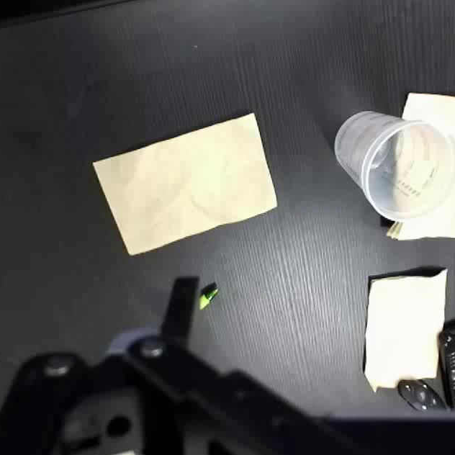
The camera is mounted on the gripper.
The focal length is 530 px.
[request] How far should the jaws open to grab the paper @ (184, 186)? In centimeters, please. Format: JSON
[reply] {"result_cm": 10.4}
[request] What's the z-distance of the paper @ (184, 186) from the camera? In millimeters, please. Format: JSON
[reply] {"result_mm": 542}
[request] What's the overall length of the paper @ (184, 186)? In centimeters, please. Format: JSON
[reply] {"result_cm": 16.6}
